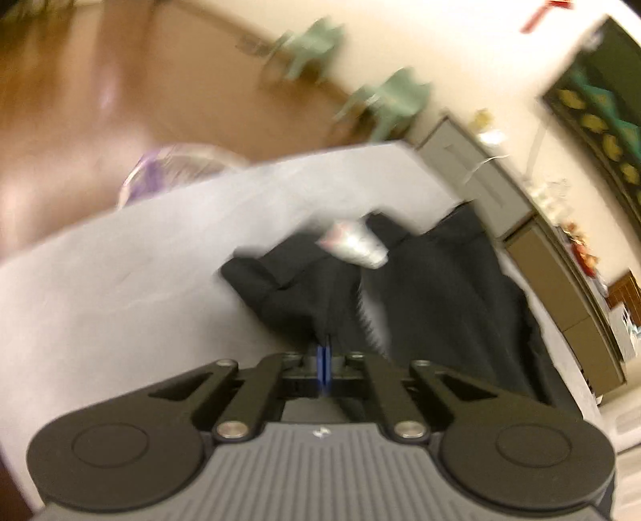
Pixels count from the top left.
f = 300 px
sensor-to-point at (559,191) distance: 104.4 cm
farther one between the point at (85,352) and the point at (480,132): the point at (480,132)
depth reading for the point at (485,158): 114.2 cm
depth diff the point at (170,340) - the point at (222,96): -101.9 cm
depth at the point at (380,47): 146.4 cm
